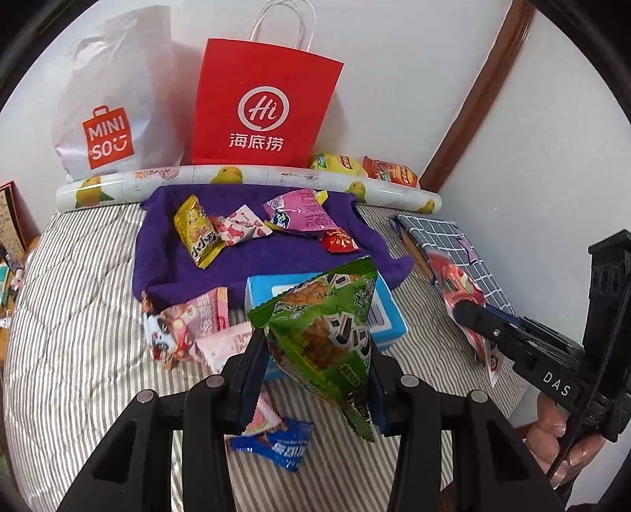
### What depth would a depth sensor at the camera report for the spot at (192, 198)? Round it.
26 centimeters

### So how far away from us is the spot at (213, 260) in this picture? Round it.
29 centimeters

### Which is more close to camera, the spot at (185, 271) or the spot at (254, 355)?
The spot at (254, 355)

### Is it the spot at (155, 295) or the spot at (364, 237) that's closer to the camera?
The spot at (155, 295)

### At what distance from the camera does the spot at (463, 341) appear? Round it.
33 centimeters

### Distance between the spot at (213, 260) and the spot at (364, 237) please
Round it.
23 centimeters

